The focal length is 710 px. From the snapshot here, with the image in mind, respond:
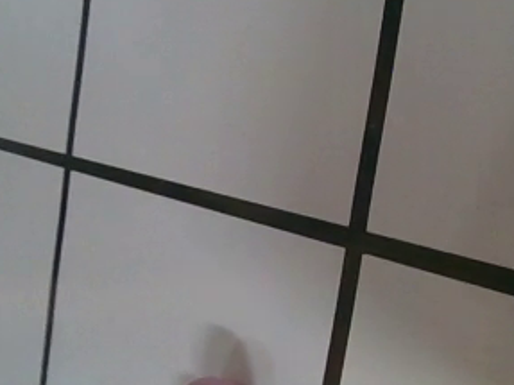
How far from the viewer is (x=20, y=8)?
219 mm

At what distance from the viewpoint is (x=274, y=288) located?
0.465ft

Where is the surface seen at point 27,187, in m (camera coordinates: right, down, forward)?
(-0.069, -0.002, 0.212)

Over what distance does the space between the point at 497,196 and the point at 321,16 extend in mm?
49

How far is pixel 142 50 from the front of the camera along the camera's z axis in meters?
0.175

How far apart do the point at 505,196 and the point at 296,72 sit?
4.9 centimetres

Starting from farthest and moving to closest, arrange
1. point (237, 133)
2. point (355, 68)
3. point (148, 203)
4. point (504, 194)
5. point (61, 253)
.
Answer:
point (61, 253) > point (148, 203) > point (237, 133) > point (355, 68) > point (504, 194)

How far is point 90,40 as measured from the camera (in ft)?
0.627

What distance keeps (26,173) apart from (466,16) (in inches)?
5.70

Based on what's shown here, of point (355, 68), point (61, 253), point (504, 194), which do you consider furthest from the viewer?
point (61, 253)

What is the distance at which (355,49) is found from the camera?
0.427 ft

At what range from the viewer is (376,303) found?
12.5 cm

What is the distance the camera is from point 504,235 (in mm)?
109

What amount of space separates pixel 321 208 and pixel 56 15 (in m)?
0.113

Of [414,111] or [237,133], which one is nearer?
[414,111]

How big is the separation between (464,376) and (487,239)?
22mm

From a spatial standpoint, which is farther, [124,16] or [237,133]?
[124,16]

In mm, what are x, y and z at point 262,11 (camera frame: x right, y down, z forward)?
(1, -37, 147)

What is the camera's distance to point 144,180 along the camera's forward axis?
0.173 metres

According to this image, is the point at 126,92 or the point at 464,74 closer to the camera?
the point at 464,74

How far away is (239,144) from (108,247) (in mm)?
53

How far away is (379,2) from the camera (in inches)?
4.99

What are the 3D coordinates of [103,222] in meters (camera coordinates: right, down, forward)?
(-0.040, 0.008, 0.184)
